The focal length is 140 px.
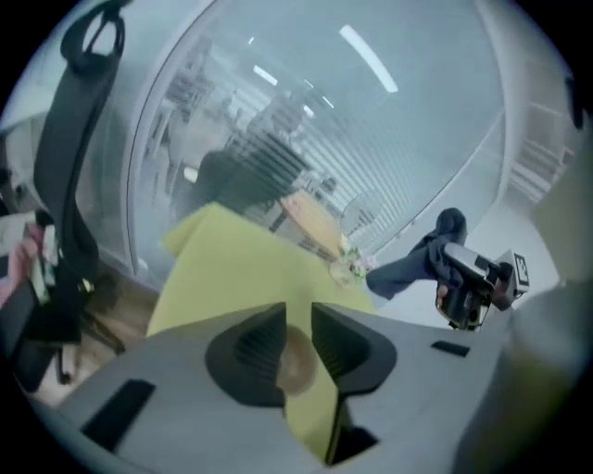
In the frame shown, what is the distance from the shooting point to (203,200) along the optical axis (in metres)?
0.407

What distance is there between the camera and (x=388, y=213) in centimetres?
54.3

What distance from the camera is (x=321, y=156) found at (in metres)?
0.380

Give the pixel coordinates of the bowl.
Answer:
(296, 363)

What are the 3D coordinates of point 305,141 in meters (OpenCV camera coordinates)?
(0.023, -0.266, 0.346)

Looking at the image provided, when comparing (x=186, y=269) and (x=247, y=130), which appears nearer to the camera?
(x=186, y=269)

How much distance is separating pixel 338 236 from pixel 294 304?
34.5 cm

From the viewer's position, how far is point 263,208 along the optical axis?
459 mm

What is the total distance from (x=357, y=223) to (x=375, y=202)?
0.114m

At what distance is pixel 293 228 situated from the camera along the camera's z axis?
521mm

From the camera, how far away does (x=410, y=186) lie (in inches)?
18.58

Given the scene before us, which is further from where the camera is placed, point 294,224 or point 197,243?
point 294,224

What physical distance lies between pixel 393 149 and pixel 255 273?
0.581m

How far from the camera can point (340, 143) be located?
35.9cm

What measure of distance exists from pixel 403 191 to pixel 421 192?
12.0 centimetres

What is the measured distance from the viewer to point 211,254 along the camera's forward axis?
280mm

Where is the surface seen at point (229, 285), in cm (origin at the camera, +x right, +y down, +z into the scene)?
(-13.9, 10.2, 26.3)

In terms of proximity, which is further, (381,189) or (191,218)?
(381,189)
